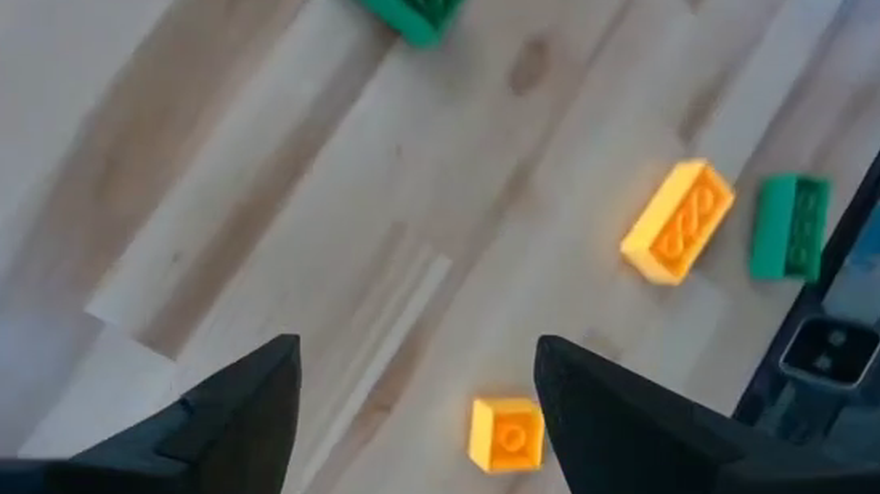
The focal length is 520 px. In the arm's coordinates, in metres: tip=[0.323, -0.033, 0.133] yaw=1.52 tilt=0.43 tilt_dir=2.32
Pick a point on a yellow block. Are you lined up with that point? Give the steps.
Yellow block: at (508, 421)
Spot straight below the gripper: (310, 297)
Offset right in the image ≈ 0.097 m
Offset up in the image ≈ -0.064 m
Image right, in the arm's axes = (cos(yaw), sin(yaw)) = (cos(1.52), sin(1.52)) = (0.051, 0.999)
Image up, in the arm's axes = (-sin(yaw), cos(yaw)) = (-0.999, 0.051)
Move = offset right × image right + offset up × image up = 0.097 × (0.051, 0.999) + (-0.064) × (-0.999, 0.051) = (0.069, 0.094) m
New position = tip + move = (0.323, -0.033) + (0.069, 0.094) = (0.392, 0.061) m
Distance to move = √(0.069² + 0.094²) = 0.117 m
Lined up (within 0.02 m)? 0.117 ≥ 0.02, so no
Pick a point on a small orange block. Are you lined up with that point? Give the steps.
Small orange block: at (668, 236)
Spot straight below the gripper: (310, 297)
Offset right in the image ≈ 0.194 m
Offset up in the image ≈ 0.031 m
Image right, in the arm's axes = (cos(yaw), sin(yaw)) = (cos(1.52), sin(1.52)) = (0.051, 0.999)
Image up, in the arm's axes = (-sin(yaw), cos(yaw)) = (-0.999, 0.051)
Move = offset right × image right + offset up × image up = 0.194 × (0.051, 0.999) + 0.031 × (-0.999, 0.051) = (-0.021, 0.195) m
New position = tip + move = (0.323, -0.033) + (-0.021, 0.195) = (0.302, 0.162) m
Distance to move = √((-0.021)² + 0.195²) = 0.196 m
Lined up (within 0.02 m)? 0.196 ≥ 0.02, so no
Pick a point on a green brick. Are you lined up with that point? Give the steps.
Green brick: at (792, 194)
Spot straight below the gripper: (310, 297)
Offset right in the image ≈ 0.286 m
Offset up in the image ≈ 0.057 m
Image right, in the arm's axes = (cos(yaw), sin(yaw)) = (cos(1.52), sin(1.52)) = (0.051, 0.999)
Image up, in the arm's axes = (-sin(yaw), cos(yaw)) = (-0.999, 0.051)
Move = offset right × image right + offset up × image up = 0.286 × (0.051, 0.999) + 0.057 × (-0.999, 0.051) = (-0.042, 0.289) m
New position = tip + move = (0.323, -0.033) + (-0.042, 0.289) = (0.281, 0.256) m
Distance to move = √((-0.042)² + 0.289²) = 0.292 m
Lined up (within 0.02 m)? 0.292 ≥ 0.02, so no
